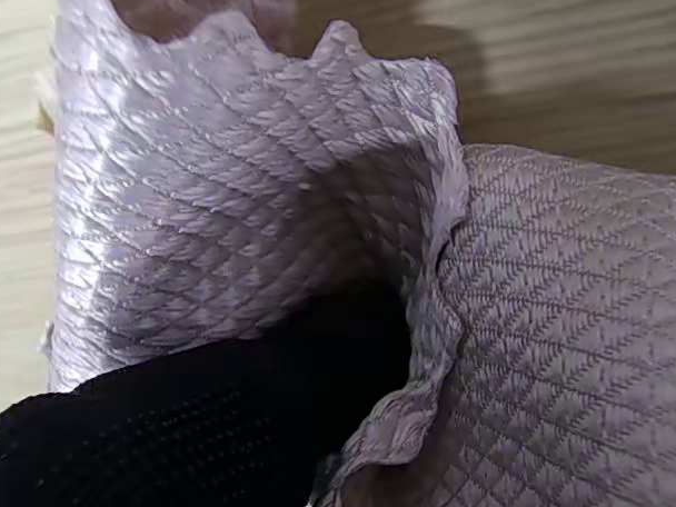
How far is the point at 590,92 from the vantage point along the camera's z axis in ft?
0.265

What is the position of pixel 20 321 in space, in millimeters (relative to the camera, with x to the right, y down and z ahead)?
(-69, 15, 127)

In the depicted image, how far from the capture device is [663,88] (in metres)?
0.079

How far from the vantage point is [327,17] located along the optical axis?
77mm

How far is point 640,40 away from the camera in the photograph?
0.250ft

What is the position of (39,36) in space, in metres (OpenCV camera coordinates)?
(-0.040, -0.029, 0.083)

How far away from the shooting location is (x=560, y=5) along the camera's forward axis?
0.245 feet

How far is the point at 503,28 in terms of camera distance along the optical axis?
77mm

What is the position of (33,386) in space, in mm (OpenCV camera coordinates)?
(-76, 33, 145)

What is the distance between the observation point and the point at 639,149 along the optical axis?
0.085m

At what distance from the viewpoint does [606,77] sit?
3.12 inches

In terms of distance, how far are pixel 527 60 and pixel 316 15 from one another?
2.6cm

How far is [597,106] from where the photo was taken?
8.2 centimetres
